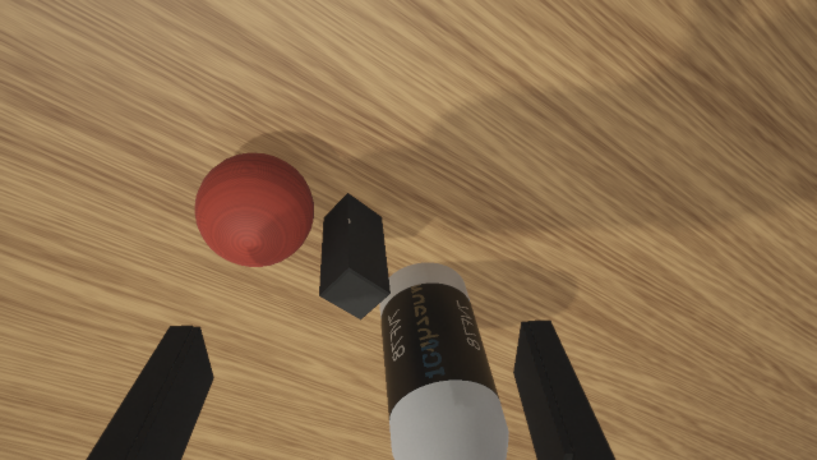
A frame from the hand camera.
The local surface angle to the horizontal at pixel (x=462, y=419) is 69 deg.
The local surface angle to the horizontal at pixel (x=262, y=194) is 49 deg.
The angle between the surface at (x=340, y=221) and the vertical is 0 deg.
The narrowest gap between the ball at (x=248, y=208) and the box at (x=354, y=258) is 0.8 centimeters.
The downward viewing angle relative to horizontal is 55 deg.
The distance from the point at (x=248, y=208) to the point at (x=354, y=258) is 4.0 centimeters.
